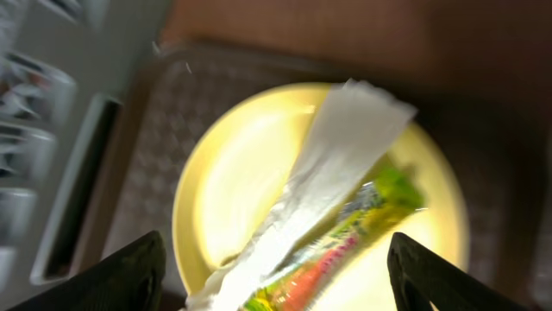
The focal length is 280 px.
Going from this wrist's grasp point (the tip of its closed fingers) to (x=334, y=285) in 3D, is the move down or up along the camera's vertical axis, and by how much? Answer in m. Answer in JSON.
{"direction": "down", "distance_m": 0.054}

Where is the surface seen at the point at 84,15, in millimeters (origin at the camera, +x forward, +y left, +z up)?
(182, 124, 91)

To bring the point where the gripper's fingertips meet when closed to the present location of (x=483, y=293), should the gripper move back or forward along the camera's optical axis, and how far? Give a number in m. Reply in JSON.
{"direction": "back", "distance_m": 0.031}

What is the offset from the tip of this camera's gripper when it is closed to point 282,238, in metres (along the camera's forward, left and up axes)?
(0.071, -0.006, -0.015)

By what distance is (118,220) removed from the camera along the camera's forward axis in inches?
9.03

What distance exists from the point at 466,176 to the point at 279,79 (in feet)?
0.48

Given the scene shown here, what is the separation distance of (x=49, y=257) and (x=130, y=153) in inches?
3.74

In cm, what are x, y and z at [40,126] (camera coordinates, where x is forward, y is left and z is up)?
(17.8, 14.9, 1.8)

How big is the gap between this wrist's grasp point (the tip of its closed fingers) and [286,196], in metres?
0.07

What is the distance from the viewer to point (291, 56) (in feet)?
0.71

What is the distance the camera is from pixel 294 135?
0.672ft

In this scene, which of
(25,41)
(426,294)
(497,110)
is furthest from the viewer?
(497,110)

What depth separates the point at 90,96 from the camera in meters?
0.20

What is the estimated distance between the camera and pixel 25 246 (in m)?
0.19

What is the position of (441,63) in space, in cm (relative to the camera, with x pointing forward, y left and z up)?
(19.8, -12.0, 6.5)

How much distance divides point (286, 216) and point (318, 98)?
0.08 metres

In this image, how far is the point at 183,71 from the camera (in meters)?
0.23

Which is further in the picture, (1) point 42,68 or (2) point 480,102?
(2) point 480,102

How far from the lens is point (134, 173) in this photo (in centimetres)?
23.1

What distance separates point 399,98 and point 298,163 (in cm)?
9.2

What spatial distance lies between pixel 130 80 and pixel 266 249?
174 mm

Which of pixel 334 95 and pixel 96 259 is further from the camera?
pixel 96 259

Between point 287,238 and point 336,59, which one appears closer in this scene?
point 287,238

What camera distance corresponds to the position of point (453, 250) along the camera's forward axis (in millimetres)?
165

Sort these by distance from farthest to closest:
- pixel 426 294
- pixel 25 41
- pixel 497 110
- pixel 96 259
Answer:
pixel 96 259
pixel 497 110
pixel 25 41
pixel 426 294

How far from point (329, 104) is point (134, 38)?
16.6cm

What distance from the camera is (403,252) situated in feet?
0.31
